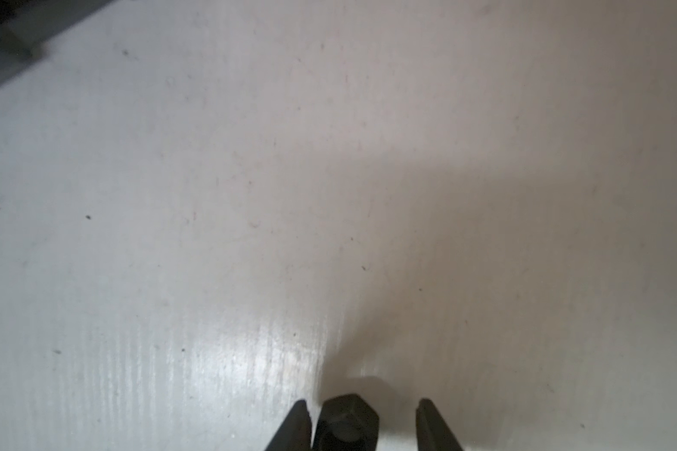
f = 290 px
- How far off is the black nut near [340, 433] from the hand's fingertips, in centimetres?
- 0.9 cm away.
